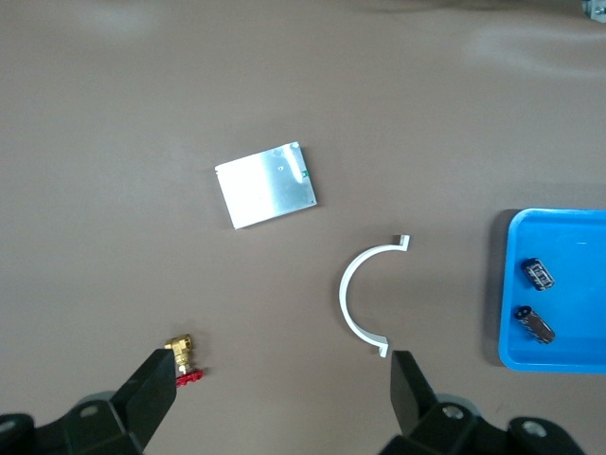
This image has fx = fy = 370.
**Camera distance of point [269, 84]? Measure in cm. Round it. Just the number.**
58

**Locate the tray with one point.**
[568, 294]

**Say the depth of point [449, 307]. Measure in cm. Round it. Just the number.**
61

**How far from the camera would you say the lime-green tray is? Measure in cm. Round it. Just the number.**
not found

